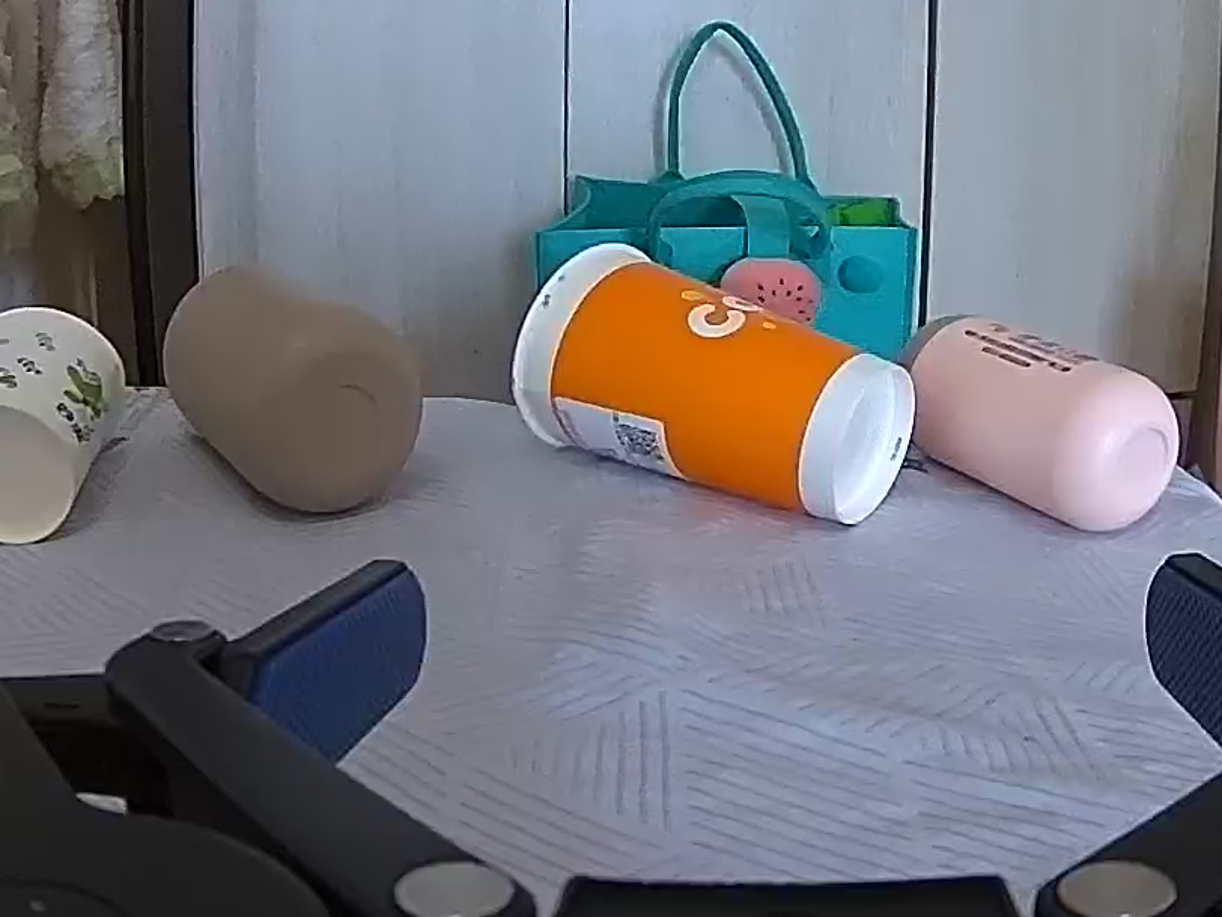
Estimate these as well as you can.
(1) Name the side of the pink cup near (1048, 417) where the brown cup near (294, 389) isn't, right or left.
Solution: right
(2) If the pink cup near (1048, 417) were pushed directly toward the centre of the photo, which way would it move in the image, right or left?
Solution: left
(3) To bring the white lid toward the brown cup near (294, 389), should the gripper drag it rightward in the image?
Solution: no
